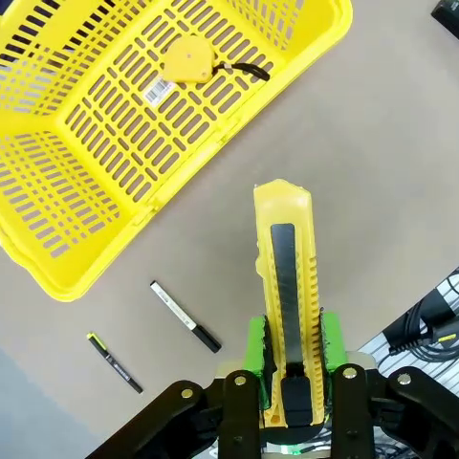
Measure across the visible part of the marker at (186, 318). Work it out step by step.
Real span ≈ 13.6 cm
Edges: (151, 283), (218, 350)
Apparent span = √((218 − 151)² + (350 − 283)²) = 95 px
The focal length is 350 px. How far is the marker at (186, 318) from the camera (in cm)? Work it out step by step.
Depth = focal length × real span / apparent span = 350 × 13.6 / 95 = 50.1 cm
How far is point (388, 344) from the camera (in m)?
0.646
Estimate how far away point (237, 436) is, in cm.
8.1
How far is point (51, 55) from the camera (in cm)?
29.6
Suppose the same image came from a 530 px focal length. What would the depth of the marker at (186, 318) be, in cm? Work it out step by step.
Depth = focal length × real span / apparent span = 530 × 13.6 / 95 = 75.9 cm
